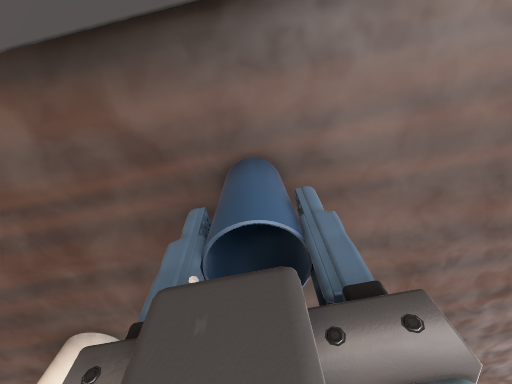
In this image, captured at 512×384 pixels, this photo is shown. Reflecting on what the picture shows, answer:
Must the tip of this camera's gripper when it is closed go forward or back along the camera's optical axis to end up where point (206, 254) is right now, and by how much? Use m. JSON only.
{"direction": "back", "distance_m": 0.041}

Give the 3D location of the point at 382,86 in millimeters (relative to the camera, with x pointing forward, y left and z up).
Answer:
(171, -83, 69)

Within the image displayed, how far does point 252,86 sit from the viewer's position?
169 millimetres

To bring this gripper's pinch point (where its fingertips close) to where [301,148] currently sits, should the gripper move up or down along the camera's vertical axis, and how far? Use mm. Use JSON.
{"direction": "up", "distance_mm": 47}

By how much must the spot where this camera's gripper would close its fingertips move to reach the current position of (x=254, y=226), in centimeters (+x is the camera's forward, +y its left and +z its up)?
(2.7, 0.0, -0.9)

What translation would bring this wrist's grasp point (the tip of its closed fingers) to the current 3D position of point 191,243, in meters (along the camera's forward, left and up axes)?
(-0.034, 0.030, -0.009)

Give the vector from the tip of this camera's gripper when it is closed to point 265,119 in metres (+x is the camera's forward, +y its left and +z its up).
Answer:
(0.021, -0.007, 0.065)

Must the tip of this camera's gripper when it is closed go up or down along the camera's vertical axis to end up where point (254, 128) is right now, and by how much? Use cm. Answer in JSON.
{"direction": "up", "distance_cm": 5.9}

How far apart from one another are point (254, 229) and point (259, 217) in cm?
7.3

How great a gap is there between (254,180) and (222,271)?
0.052 metres

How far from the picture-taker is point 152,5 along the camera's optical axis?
110 millimetres

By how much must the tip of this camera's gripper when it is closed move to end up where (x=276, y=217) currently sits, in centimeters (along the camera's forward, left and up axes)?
(-4.4, -1.0, 0.4)

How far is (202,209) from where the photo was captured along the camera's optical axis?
5.91 inches

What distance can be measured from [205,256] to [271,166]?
0.089 m

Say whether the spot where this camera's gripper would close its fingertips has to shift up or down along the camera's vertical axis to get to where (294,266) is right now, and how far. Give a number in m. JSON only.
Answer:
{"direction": "down", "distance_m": 0.024}

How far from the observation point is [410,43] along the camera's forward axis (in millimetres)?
160

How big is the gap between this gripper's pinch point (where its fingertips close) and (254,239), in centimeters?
2.2

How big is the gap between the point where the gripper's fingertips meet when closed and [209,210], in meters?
0.065

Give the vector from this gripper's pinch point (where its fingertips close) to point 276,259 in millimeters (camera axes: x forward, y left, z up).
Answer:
(-5, -13, -24)

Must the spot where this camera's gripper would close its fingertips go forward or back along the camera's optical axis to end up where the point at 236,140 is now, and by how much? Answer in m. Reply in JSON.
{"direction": "forward", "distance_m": 0.027}
